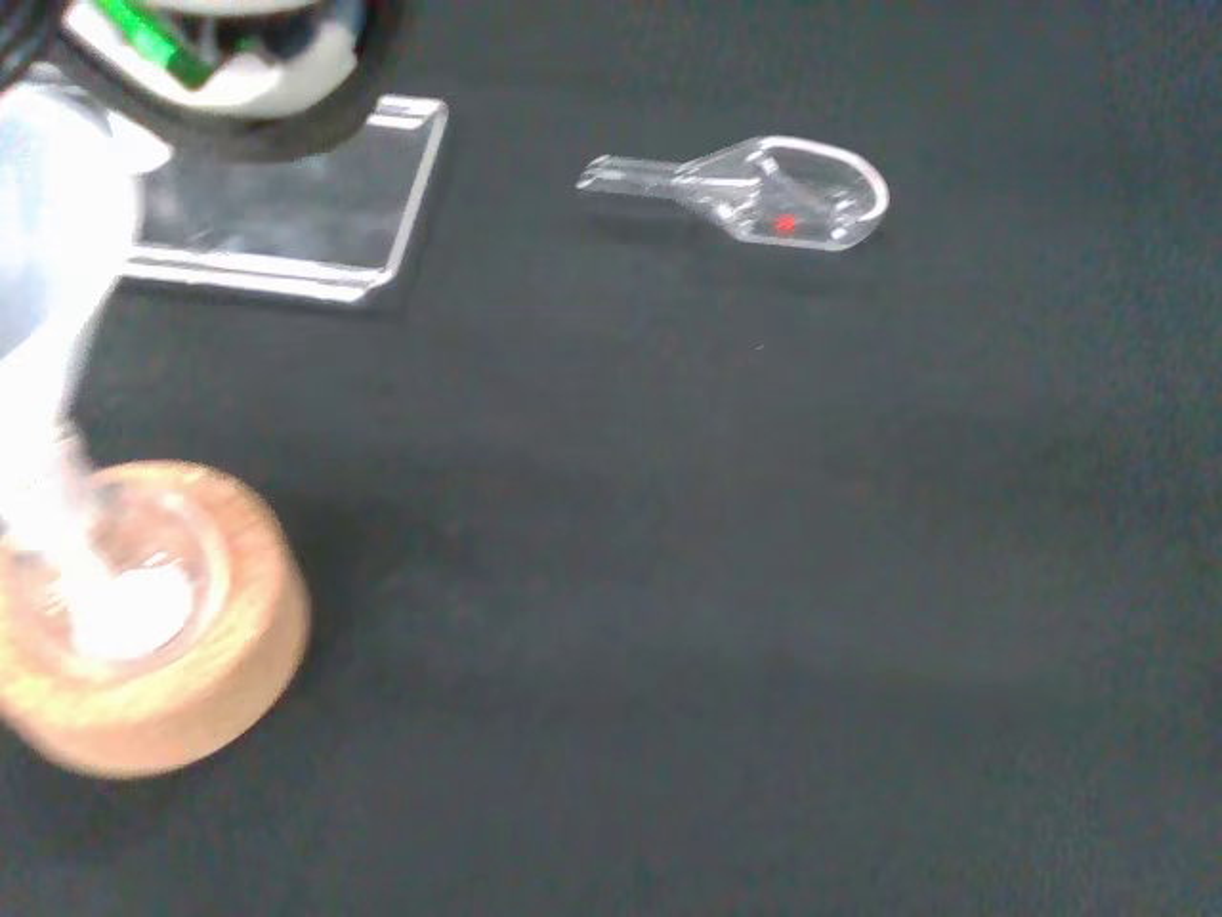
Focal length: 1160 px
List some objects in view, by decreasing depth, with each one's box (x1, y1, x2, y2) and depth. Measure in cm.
clear plastic scoop: [577, 136, 890, 252], 42.5 cm
clear plastic tray: [124, 96, 449, 308], 41.1 cm
round wooden holder: [0, 462, 309, 778], 28.2 cm

